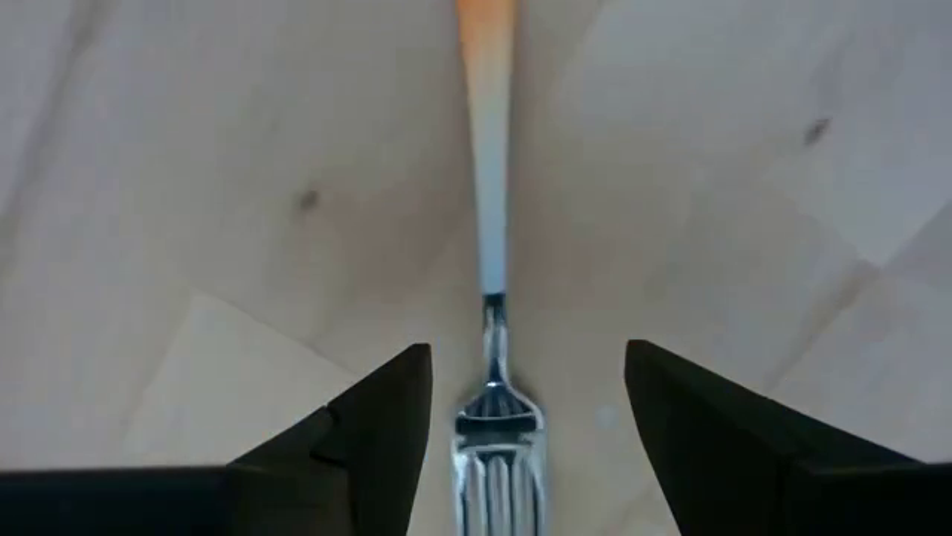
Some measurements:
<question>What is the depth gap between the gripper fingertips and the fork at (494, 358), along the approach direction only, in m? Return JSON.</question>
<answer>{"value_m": 0.013}</answer>
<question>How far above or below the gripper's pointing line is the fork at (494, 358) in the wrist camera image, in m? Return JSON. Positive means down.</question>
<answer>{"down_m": 0.008}</answer>
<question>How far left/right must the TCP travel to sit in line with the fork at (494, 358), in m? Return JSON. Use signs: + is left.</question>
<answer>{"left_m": 0.006}</answer>
